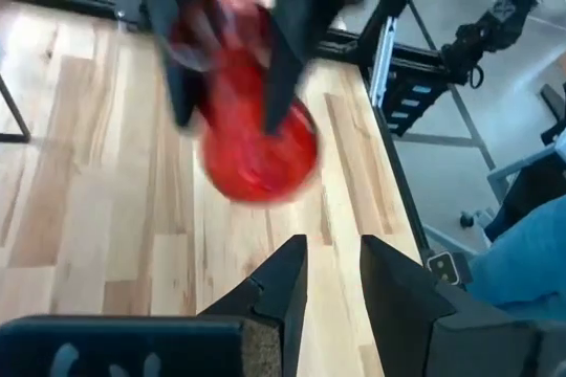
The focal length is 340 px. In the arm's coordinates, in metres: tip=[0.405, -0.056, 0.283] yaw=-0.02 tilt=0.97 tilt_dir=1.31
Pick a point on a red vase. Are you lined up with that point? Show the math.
Red vase: at (258, 147)
Spot straight below the gripper: (224, 360)
Error right in the image ~ -0.024 m (measured in the arm's xy plane; from this camera angle, the point appears right of the landing spot)
Error up in the image ~ 0.064 m
Image right, in the arm's axes = (cos(yaw), sin(yaw)) = (cos(-0.02), sin(-0.02)) = (1.000, -0.020)
Image up, in the arm's axes = (-sin(yaw), cos(yaw)) = (0.020, 1.000)
Move = error right * image right + error up * image up = -0.024 * (1.000, -0.020) + 0.064 * (0.020, 1.000) = (-0.023, 0.064) m
Goal = tip + move = (0.405, -0.056) + (-0.023, 0.064) = (0.382, 0.008) m
Distance to move = sqrt((-0.023)**2 + 0.064**2) = 0.068 m
Lined up (within 0.02 m)? 0.068 >= 0.02, so no
